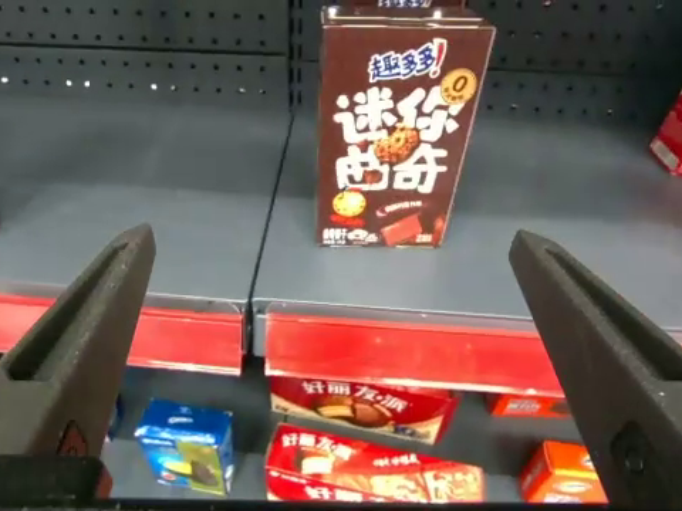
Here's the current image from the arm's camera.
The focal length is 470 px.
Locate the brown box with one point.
(398, 128)
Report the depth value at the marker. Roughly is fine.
Can't see any marker.
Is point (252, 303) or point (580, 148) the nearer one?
Point (252, 303).
